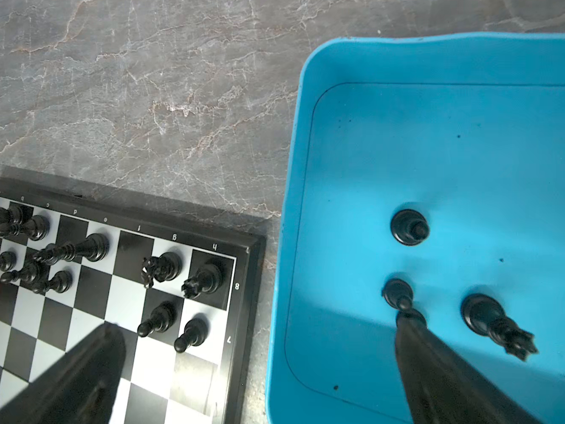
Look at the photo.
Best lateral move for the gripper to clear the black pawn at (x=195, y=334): right.
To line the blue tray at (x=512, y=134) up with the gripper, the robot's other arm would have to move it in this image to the left.
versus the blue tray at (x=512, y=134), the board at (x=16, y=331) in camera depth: farther
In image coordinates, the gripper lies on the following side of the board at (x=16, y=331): right.
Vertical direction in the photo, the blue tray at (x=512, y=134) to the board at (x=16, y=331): down.
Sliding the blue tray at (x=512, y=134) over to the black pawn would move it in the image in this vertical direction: down.
